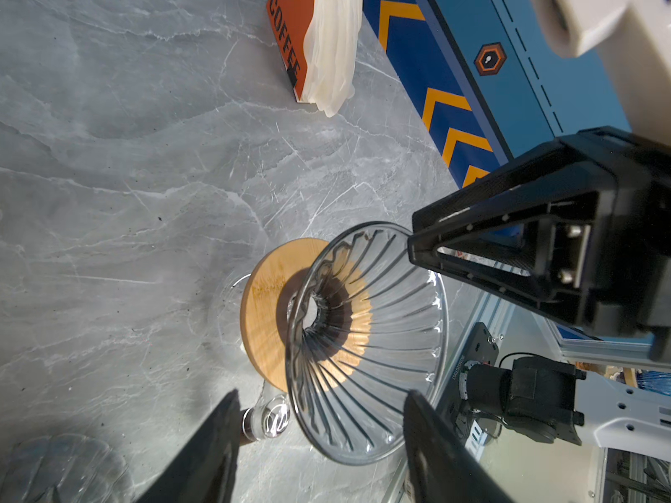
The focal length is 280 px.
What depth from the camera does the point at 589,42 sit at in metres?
0.102

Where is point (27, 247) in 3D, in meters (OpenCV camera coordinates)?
(-0.233, -0.003, 0.203)

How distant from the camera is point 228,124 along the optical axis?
30.6 cm

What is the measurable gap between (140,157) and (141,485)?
260 millimetres

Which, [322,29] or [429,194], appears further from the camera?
[429,194]

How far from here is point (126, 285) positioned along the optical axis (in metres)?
0.234

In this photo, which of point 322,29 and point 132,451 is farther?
point 322,29

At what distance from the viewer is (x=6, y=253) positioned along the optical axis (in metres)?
0.197

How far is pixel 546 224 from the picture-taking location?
12.7 centimetres

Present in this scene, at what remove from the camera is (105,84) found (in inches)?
9.66

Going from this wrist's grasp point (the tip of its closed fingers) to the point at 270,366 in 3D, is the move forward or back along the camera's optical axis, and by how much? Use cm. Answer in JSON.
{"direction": "forward", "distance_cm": 7.7}

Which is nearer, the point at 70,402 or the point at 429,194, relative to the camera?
the point at 70,402

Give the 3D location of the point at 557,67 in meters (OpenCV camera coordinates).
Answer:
(0.328, -0.256, 0.427)

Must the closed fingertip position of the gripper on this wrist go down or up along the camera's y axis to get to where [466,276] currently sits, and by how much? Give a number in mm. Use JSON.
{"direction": "up", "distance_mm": 37}

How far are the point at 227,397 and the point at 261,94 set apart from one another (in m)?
0.336

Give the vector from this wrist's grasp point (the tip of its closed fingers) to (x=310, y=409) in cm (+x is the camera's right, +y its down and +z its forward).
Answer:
(-0.8, 2.4, 4.6)

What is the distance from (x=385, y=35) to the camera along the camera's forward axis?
1.753 ft

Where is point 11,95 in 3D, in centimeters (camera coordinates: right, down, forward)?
(-25.6, -11.5, 20.9)

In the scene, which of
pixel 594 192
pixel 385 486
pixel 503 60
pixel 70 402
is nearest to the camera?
pixel 594 192

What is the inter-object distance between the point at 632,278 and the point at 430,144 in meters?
0.445

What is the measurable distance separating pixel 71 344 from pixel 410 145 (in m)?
0.491

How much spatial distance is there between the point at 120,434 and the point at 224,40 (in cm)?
38.0

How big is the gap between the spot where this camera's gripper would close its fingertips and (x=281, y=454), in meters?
0.246

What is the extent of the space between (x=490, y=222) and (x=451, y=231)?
0.056 ft

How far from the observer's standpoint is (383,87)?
0.467 metres

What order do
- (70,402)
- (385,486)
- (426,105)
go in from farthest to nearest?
(426,105) → (385,486) → (70,402)

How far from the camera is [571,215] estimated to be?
119mm
